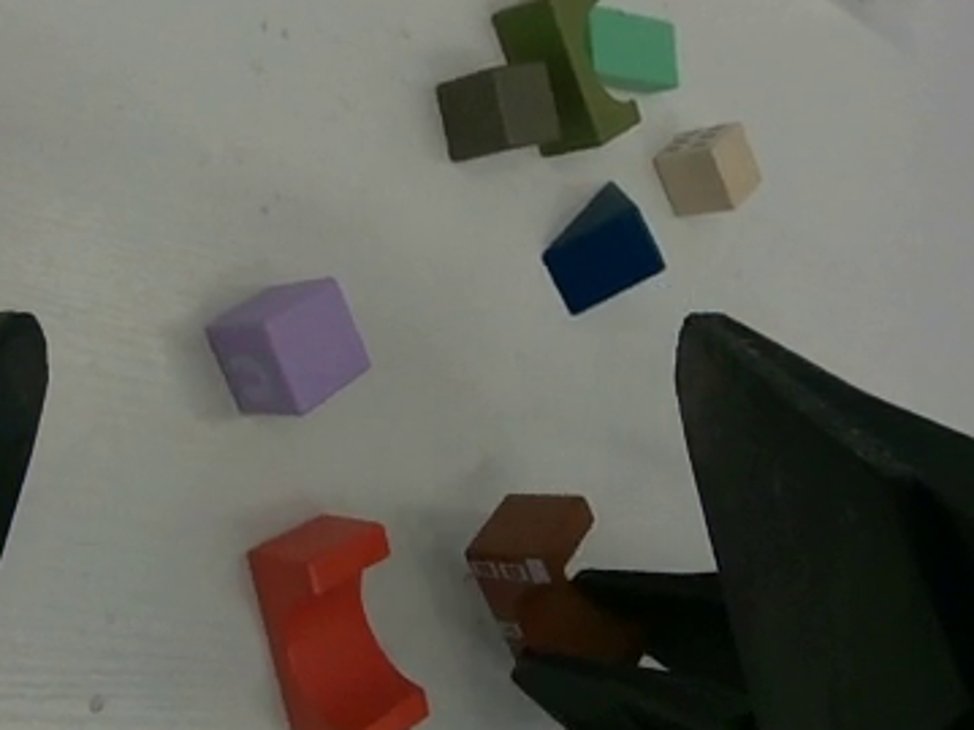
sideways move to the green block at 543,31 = right 2.4 in
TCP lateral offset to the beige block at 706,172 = right 5.4 in
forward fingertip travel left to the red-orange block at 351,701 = 0.6 in
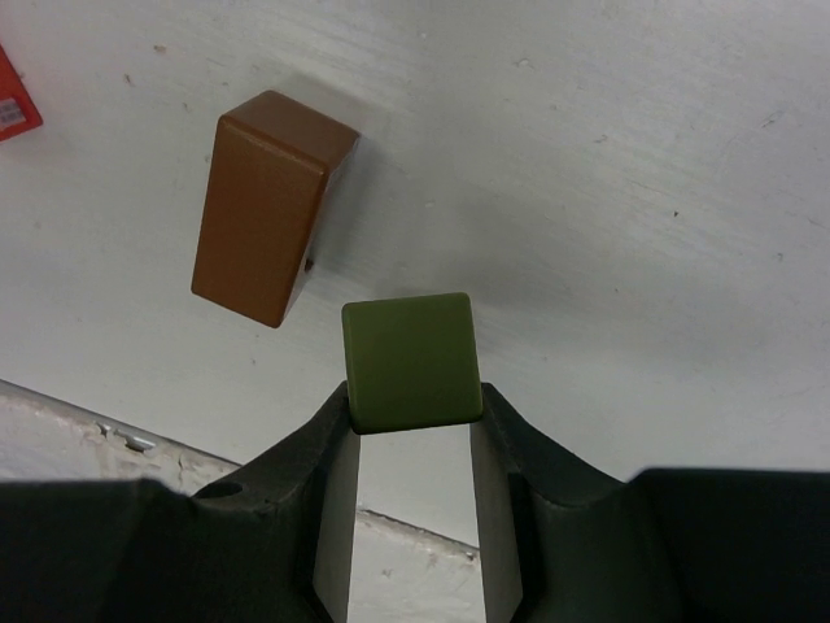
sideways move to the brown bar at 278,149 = left 1.4 in
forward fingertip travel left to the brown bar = 1.2 in
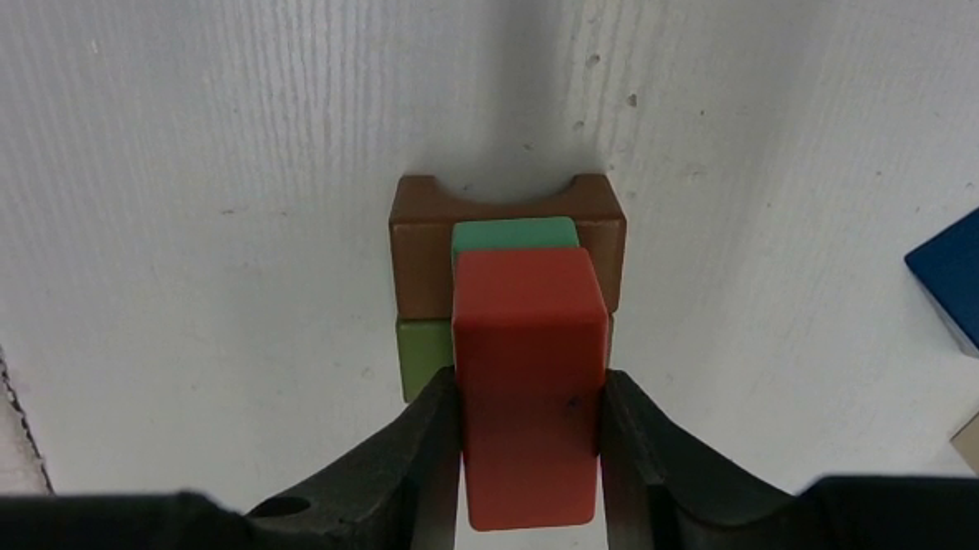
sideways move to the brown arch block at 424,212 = left 1.1 in
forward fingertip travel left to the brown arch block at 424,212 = 1.4 in
